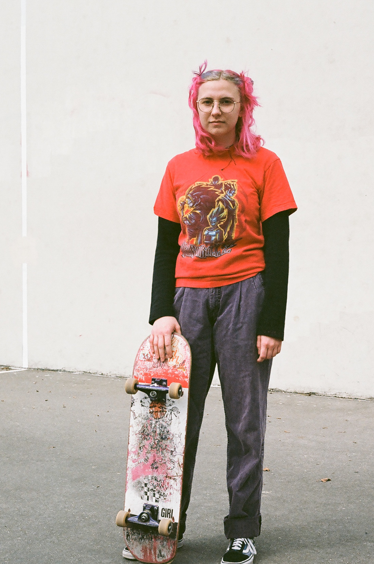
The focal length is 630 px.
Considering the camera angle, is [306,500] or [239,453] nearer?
[239,453]

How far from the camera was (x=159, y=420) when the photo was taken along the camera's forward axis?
2.42 m

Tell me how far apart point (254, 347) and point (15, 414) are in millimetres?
3250

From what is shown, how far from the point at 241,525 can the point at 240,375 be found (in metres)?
0.57

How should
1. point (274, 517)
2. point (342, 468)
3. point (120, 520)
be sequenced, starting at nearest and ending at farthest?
point (120, 520)
point (274, 517)
point (342, 468)

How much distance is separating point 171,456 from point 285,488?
1192 millimetres

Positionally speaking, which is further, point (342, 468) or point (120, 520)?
point (342, 468)

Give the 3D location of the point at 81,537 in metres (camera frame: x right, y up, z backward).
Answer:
(-0.45, -1.09, -2.70)

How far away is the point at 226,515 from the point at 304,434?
1.84m

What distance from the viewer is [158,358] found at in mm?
2438

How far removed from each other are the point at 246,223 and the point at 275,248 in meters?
0.15

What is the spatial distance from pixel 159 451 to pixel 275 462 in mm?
1612

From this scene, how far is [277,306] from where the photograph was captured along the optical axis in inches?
93.0

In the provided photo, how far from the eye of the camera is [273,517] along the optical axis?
9.64 feet

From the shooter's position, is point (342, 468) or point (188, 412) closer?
point (188, 412)

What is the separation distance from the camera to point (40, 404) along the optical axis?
5460 millimetres

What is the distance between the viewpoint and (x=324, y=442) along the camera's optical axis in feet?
14.0

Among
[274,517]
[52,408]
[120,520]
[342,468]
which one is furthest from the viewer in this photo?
[52,408]

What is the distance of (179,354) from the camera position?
2405 mm

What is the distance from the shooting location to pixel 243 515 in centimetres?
238

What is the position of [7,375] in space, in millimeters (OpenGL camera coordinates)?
(-1927, -1010, -6812)

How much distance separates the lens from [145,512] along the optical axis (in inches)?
93.8

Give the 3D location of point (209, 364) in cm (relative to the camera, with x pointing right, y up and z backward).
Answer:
(9, -32, -246)
